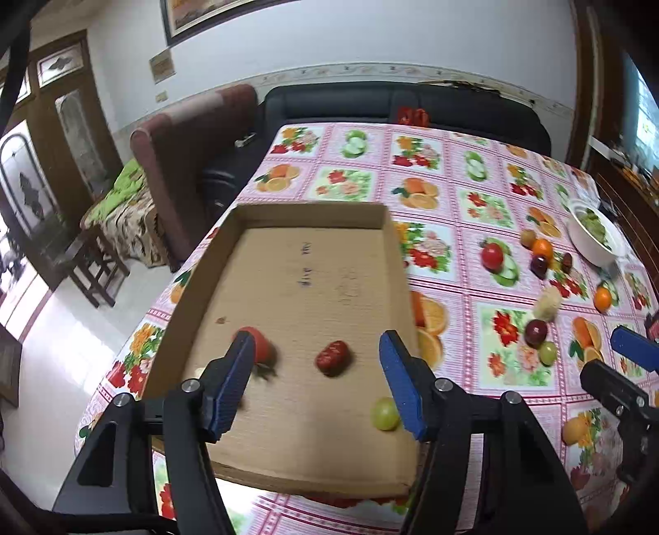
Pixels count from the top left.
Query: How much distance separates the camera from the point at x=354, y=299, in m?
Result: 0.25 meters
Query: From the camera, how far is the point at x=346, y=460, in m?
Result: 0.15 meters
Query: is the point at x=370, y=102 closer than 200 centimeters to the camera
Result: Yes
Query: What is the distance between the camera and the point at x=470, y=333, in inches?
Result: 8 inches
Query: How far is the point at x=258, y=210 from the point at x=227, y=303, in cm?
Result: 14 centimeters
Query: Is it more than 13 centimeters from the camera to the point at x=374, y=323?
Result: Yes
